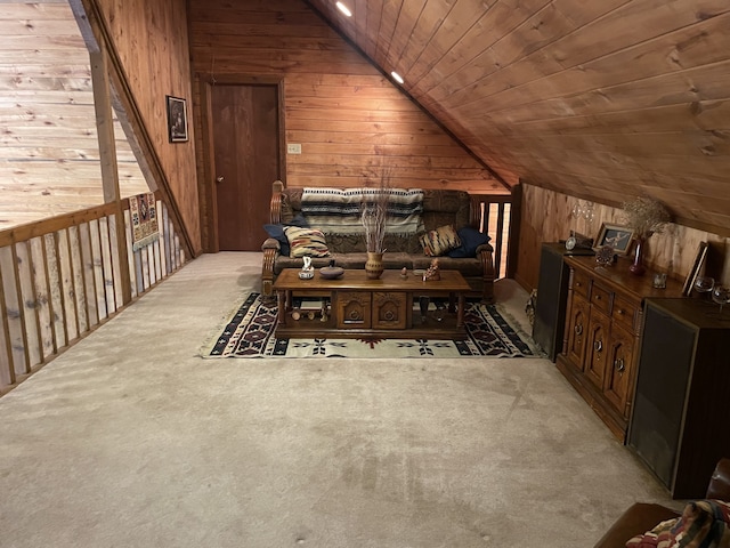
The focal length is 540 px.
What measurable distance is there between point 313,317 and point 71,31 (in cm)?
278

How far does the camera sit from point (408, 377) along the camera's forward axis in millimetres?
3205

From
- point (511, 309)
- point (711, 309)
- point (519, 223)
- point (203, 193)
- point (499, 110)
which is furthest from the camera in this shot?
point (203, 193)

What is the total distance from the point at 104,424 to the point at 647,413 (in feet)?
8.23

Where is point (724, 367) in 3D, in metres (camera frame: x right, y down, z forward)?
(1.32, 0.34, 1.97)

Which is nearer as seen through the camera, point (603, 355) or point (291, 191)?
point (603, 355)

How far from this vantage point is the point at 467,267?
463 cm

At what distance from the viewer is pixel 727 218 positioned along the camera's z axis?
2311 mm

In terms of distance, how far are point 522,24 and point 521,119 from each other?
128 centimetres

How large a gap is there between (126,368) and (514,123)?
9.41ft

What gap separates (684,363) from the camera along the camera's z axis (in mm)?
2037

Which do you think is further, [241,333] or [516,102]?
[241,333]

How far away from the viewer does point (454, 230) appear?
513cm

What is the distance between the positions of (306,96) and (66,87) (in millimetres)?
2611

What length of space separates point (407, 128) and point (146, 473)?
498 cm

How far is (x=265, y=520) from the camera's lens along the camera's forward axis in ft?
6.51

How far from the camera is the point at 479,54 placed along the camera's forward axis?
270cm

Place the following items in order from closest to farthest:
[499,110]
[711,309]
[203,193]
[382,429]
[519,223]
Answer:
[711,309] → [382,429] → [499,110] → [519,223] → [203,193]

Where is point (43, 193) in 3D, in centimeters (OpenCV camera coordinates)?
(-300, -75, 503)

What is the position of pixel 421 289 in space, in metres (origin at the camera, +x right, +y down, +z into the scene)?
(0.39, 0.11, 3.75)

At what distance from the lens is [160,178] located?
5141mm

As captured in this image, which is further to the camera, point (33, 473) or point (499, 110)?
point (499, 110)

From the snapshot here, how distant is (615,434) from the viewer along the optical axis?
2.58 metres
